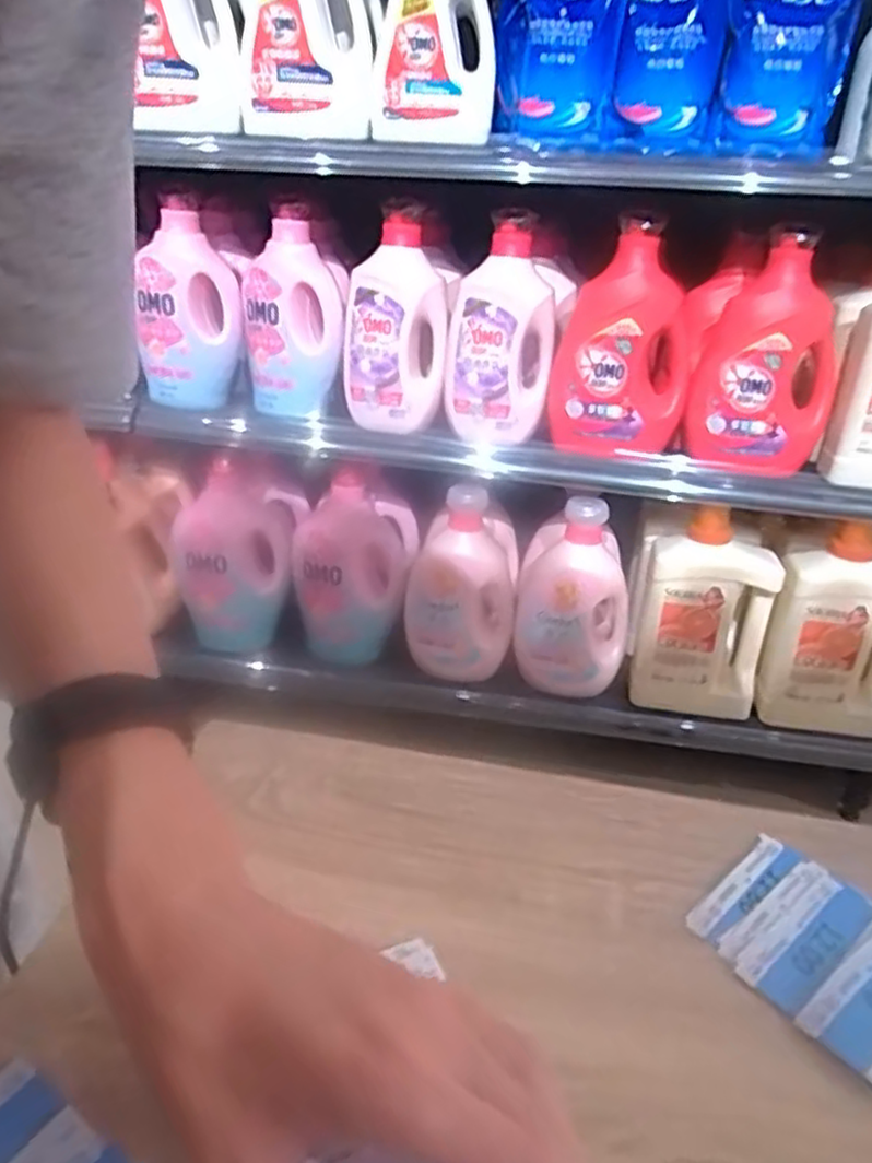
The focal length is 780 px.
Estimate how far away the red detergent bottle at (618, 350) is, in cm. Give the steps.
Endpoints: (646, 216), (605, 457)
Physical size ≈ 34.6 cm
Size in pixels = √((646 − 605)² + (457 − 216)²) = 244 px
Distance from the camera = focal length × physical size ÷ size in pixels = 780 × 34.6 ÷ 244 = 110.6 cm
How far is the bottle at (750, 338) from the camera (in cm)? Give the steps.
Endpoints: (799, 231), (743, 471)
Physical size ≈ 34.2 cm
Size in pixels = √((799 − 743)² + (471 − 231)²) = 246 px
Distance from the camera = focal length × physical size ÷ size in pixels = 780 × 34.2 ÷ 246 = 108.4 cm
